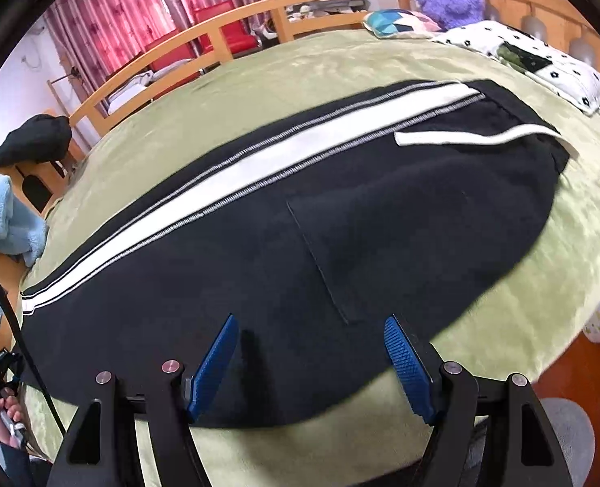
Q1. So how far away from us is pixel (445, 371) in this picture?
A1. About 6.6 cm.

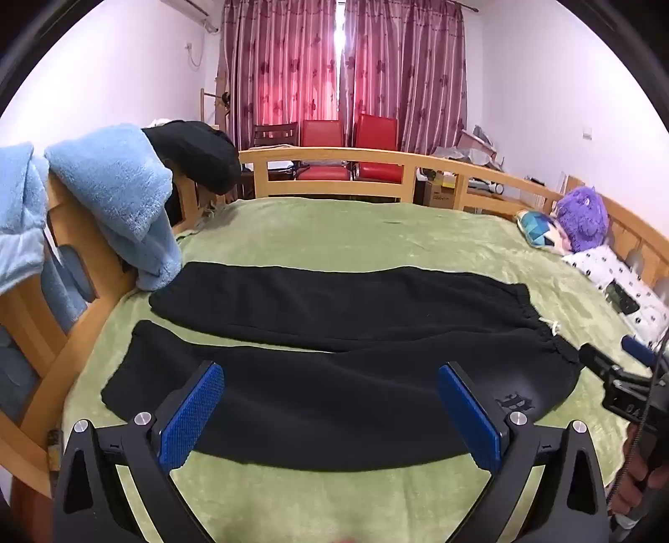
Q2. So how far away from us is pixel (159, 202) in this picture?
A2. About 43.9 cm.

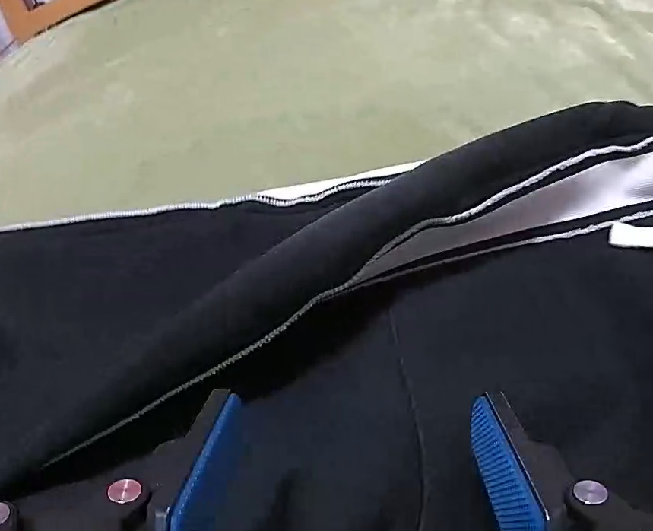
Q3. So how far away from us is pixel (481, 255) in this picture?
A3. About 19.2 cm.

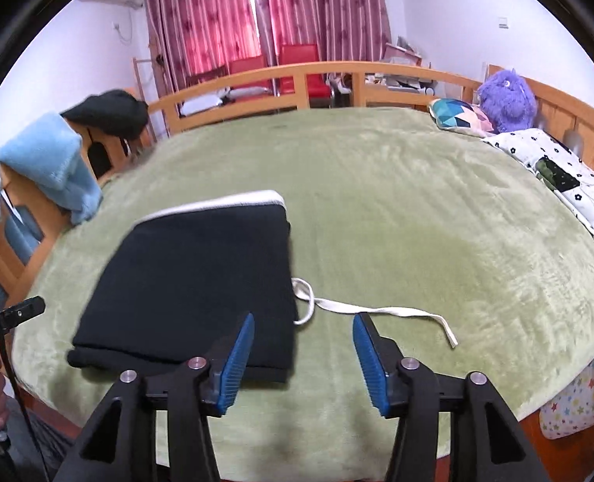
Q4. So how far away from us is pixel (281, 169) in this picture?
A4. About 57.4 cm.

